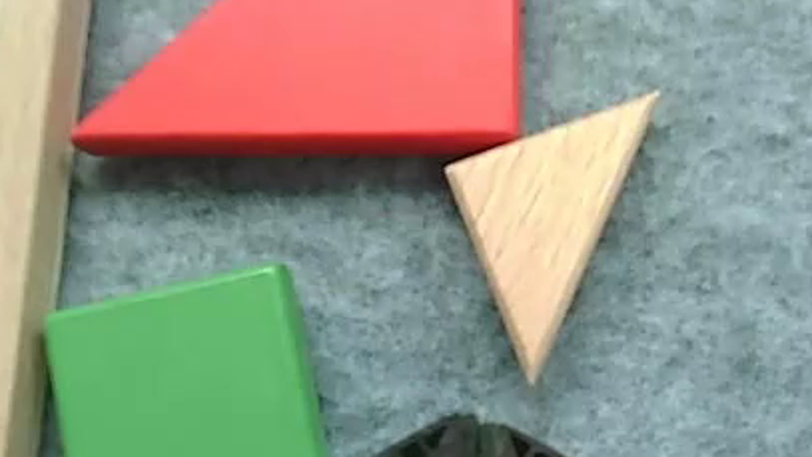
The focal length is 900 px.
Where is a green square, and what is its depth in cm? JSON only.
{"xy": [184, 398], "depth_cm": 12.8}
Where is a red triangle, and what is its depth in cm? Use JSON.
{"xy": [370, 20], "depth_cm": 13.7}
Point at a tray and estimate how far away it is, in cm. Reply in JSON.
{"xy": [30, 148], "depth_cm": 13.4}
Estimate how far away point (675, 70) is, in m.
0.15
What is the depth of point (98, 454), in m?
0.13
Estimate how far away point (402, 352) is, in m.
0.14
